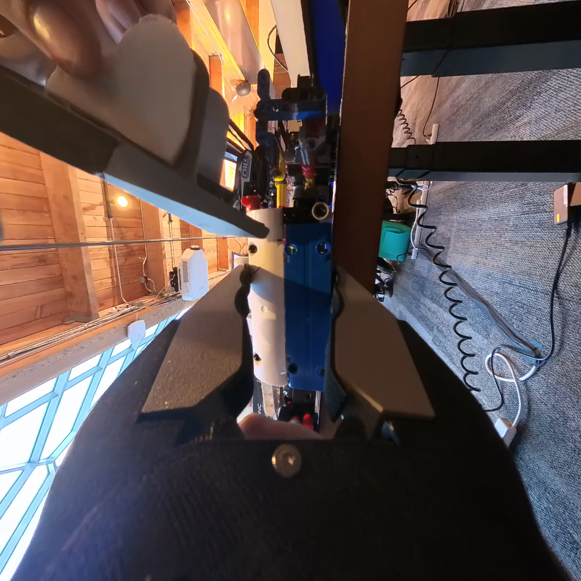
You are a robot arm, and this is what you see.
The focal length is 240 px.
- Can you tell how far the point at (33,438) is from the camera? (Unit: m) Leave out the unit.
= 4.266
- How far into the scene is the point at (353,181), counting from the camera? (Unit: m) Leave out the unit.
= 0.156
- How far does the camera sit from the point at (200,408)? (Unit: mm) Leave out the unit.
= 63
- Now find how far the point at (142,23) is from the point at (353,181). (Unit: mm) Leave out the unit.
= 118
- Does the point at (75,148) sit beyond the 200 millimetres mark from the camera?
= no
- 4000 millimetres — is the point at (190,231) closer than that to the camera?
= no
